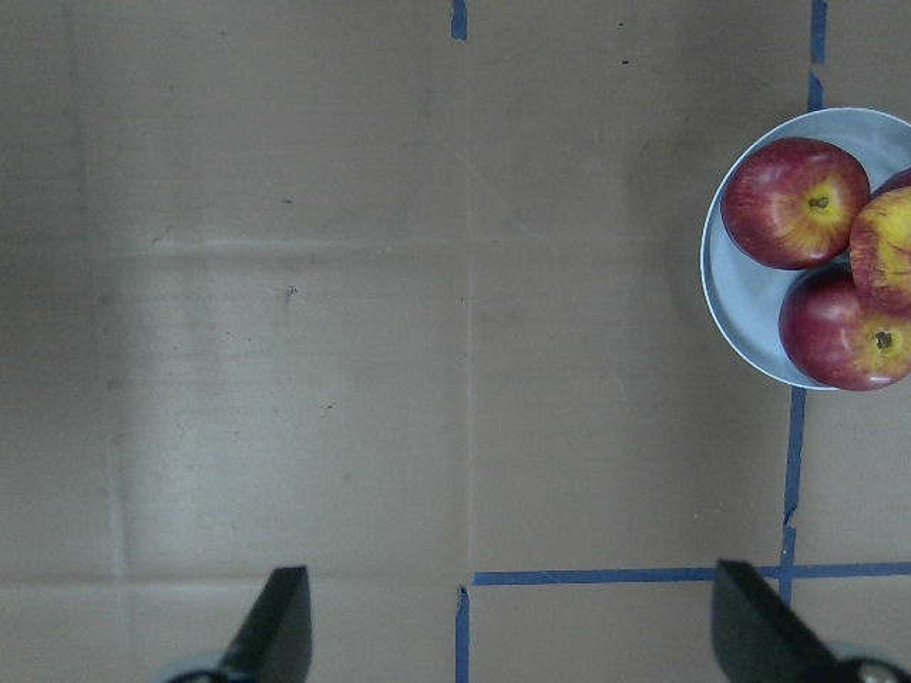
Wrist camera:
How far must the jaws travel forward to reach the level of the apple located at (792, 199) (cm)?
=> 22.9
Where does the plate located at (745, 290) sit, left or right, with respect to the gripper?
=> right
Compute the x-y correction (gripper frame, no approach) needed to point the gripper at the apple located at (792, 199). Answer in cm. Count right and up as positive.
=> (+17.5, +11.6)
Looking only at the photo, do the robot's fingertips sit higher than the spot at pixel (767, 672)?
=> yes
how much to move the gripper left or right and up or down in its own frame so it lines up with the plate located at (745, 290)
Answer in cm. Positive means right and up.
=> (+18.1, +6.3)
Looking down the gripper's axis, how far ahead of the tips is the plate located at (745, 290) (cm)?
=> 29.9
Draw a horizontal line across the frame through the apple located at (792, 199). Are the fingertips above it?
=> no
